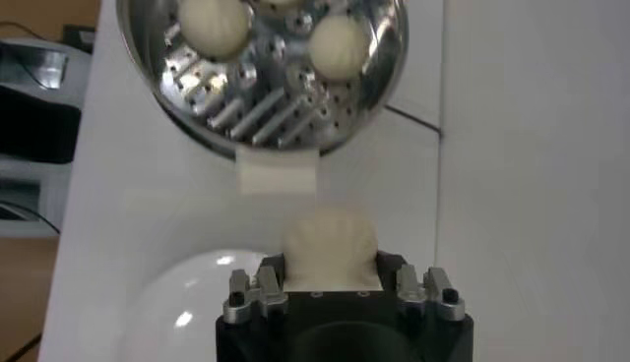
Camera distance of point (147, 186)? Answer in m. Round it. Tell me briefly.

I'd say 0.49 meters.

How far is point (542, 21) from where the picture was taken? Answer in m. Round it. Tell me briefly.

Approximately 0.41 meters.

In this picture, how far from the camera is the steamer @ (265, 110)? Answer in m. Round it. Tell me briefly.

I'd say 0.39 meters.

Is point (295, 33) less than 0.2 meters from the camera? Answer yes or no.

No.

What depth would a depth sensor at the camera report for point (244, 162)? Answer in m. Round it. Tell me briefly.

That's 0.33 meters.

Camera-to-point (145, 195) range? Answer in m. Round it. Tell me briefly.

0.49 meters or so.

